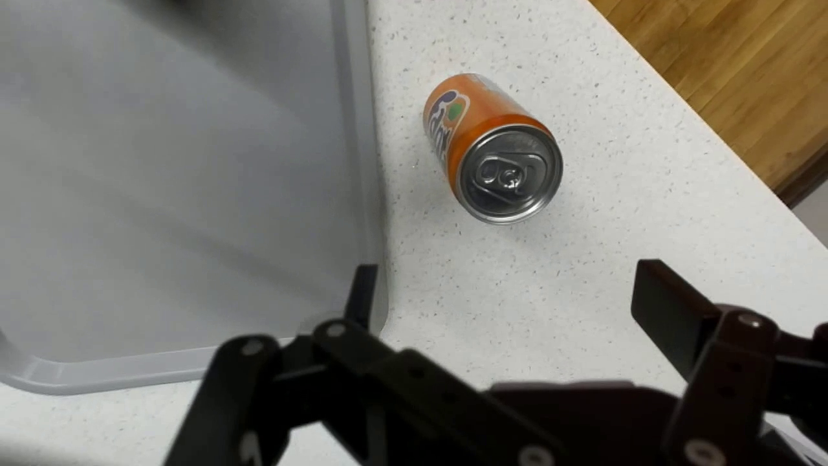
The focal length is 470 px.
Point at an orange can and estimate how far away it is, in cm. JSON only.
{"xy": [495, 147], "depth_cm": 22.2}
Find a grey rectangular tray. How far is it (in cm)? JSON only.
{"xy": [191, 228], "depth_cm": 32.9}
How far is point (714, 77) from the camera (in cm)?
127.2
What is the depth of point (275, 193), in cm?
32.5
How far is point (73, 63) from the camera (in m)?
0.268
